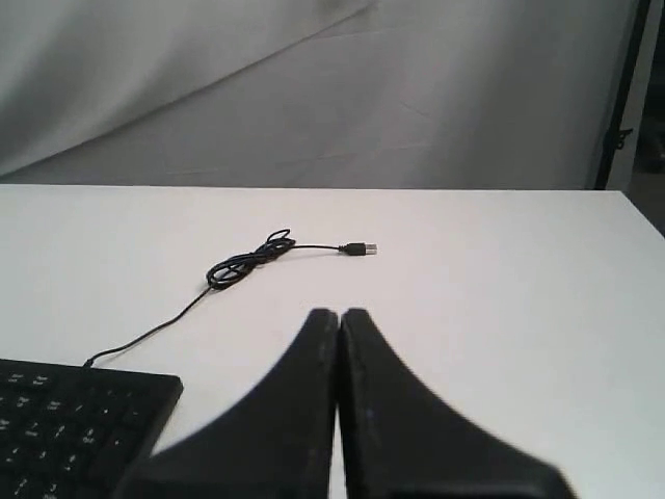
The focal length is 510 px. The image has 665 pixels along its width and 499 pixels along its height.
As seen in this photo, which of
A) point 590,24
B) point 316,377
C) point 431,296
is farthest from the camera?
point 590,24

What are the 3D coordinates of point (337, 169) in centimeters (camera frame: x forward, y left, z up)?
(112.4, -1.1, 12.9)

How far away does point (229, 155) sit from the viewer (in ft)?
3.687

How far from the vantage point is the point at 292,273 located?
514mm

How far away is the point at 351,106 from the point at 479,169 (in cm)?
30.3

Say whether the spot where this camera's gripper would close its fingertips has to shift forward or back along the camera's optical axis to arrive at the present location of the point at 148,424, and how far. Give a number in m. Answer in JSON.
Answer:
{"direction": "forward", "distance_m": 0.209}

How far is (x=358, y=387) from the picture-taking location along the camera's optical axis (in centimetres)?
8.1

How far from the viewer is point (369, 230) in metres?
0.591

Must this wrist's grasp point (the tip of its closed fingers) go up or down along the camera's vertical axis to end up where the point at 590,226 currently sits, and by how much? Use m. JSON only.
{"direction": "up", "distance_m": 0.037}

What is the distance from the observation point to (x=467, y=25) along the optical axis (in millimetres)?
965

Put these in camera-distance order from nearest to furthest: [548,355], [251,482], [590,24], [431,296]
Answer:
[251,482], [548,355], [431,296], [590,24]

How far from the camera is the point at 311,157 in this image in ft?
3.662

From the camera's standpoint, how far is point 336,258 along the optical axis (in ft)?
1.764

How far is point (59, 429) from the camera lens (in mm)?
325

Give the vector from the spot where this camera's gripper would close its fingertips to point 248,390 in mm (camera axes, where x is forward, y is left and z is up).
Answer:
(259, 63, -86)

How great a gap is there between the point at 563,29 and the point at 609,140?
235mm

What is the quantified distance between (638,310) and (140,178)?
1.010 metres

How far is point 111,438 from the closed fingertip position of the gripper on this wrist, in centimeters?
26.0

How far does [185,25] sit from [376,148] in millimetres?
445

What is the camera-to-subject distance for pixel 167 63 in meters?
1.020

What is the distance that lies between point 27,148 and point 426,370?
42.12 inches

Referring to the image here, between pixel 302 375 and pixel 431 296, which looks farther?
pixel 431 296

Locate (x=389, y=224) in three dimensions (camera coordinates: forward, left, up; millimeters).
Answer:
(605, -68, 6)

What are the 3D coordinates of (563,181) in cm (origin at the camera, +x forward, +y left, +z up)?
(109.4, -49.2, 10.0)

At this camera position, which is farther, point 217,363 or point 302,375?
point 217,363

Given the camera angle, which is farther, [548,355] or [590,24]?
[590,24]

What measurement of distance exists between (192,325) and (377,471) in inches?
16.41
